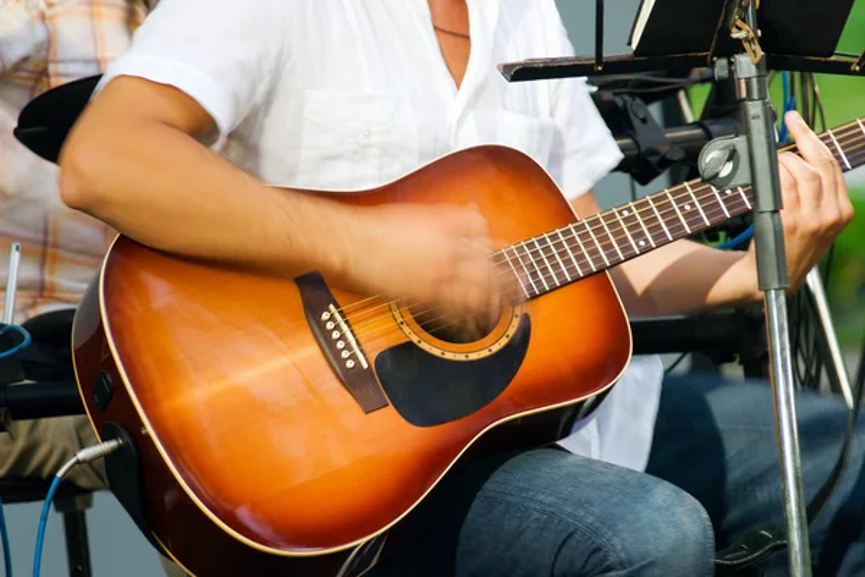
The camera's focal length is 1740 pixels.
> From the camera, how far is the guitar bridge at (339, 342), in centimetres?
Looks like 179.4 centimetres.
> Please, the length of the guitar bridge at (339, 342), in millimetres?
around 158 millimetres
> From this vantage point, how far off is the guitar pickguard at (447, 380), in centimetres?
It's roughly 181.4 centimetres from the lens.
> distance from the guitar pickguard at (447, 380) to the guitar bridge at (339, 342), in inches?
My estimate is 4.7 inches.
